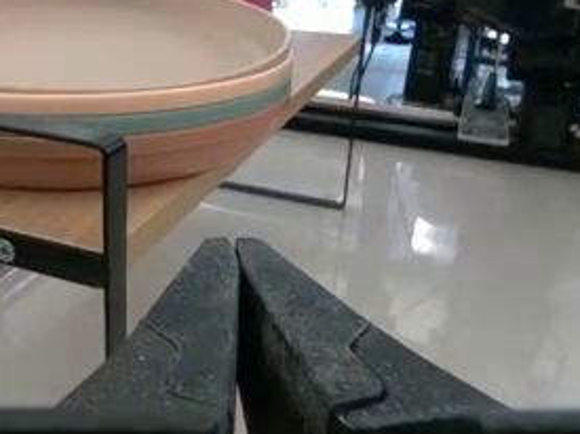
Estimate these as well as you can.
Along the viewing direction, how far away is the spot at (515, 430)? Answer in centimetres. roughly 3.8 cm
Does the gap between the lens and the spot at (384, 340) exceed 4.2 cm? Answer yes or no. yes
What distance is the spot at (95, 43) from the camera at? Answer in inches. roughly 12.3 in
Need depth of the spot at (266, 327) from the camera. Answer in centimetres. roughly 8.1 cm
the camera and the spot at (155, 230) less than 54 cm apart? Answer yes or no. yes
